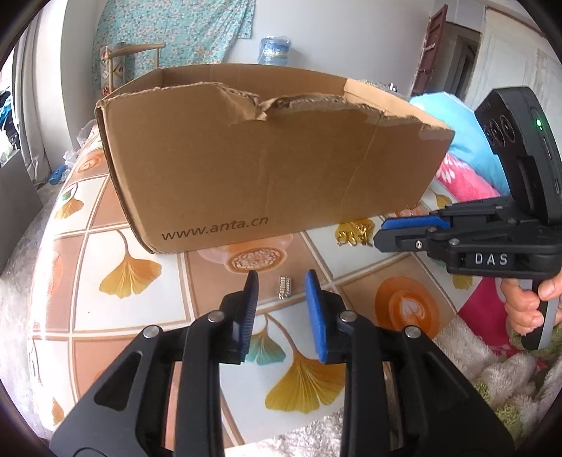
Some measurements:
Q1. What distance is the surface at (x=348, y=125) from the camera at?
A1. 116 millimeters.

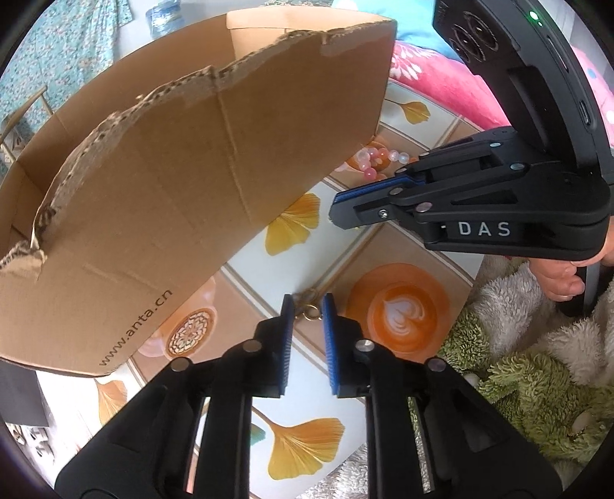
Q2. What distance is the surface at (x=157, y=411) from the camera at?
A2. 46 millimeters.

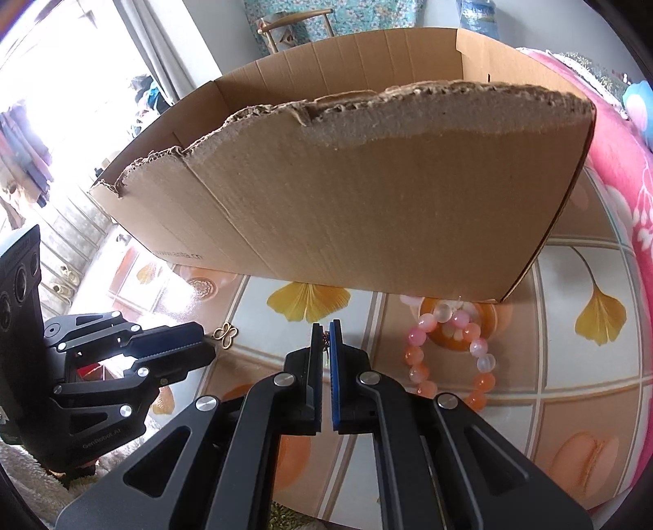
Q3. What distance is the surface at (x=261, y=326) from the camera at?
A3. 152 millimeters.

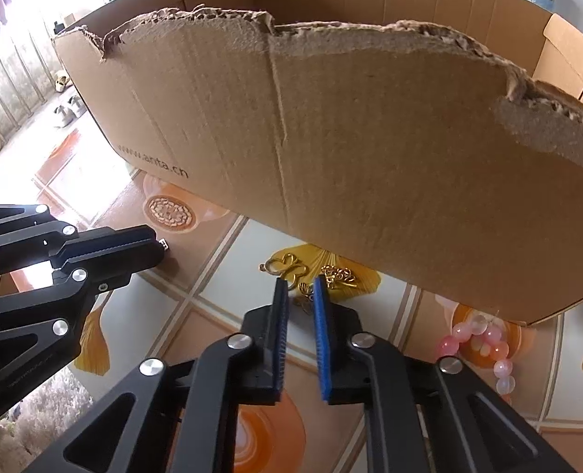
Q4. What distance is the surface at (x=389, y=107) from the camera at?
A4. 58 millimeters.

